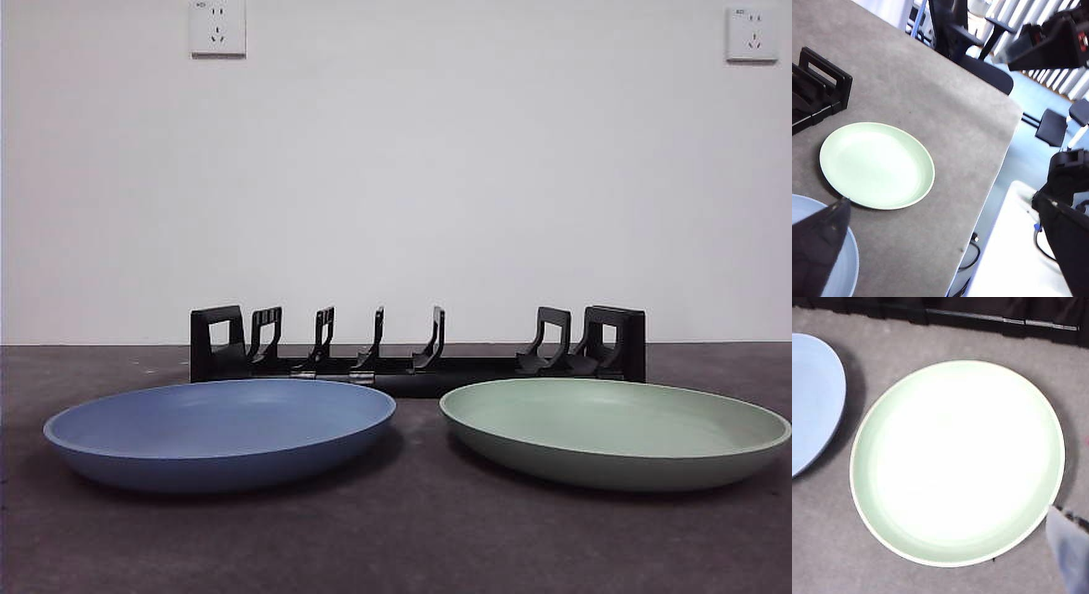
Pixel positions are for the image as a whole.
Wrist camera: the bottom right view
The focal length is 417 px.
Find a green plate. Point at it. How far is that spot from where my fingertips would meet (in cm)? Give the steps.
Where the fingertips would meet: at (914, 514), depth: about 13.4 cm
Green plate: at (958, 461), depth: about 40.5 cm
Forward = object depth - fingertip depth = 40.5 - 13.4 = 27.1 cm
Right of the fingertips: about 4.3 cm
Down from the fingertips: about 0.1 cm
Total distance = sqrt(forward^2 + right^2 + down^2) = sqrt(27.1^2 + 4.3^2 + 0.1^2) = 27.4 cm
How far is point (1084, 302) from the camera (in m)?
0.360
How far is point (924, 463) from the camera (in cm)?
41.5
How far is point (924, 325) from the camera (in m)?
0.483
